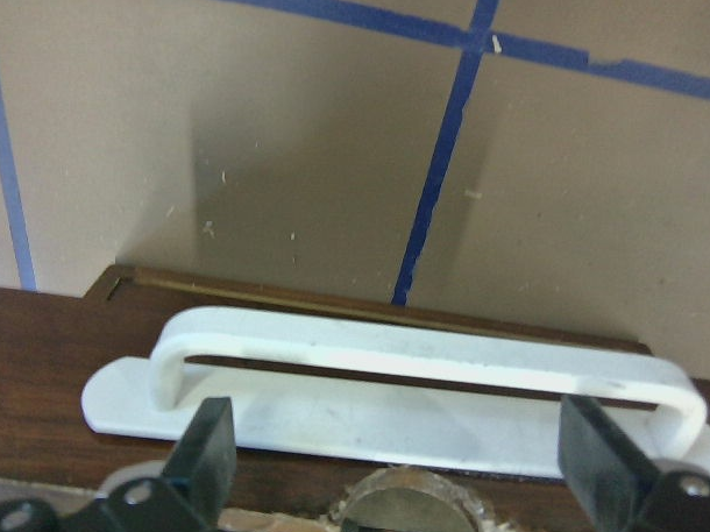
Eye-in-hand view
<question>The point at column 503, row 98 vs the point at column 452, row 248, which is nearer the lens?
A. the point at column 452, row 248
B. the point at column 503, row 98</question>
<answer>B.</answer>
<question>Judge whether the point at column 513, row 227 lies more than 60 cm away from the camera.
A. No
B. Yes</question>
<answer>A.</answer>
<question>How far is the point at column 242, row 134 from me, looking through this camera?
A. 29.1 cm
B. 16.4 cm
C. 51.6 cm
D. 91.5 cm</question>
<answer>A.</answer>
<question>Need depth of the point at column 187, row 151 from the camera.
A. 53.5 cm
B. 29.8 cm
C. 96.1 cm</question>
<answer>B.</answer>
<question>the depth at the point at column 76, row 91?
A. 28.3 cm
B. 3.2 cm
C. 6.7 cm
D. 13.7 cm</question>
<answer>A.</answer>
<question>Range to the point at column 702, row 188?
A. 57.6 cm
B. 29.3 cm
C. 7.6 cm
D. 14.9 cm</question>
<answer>B.</answer>
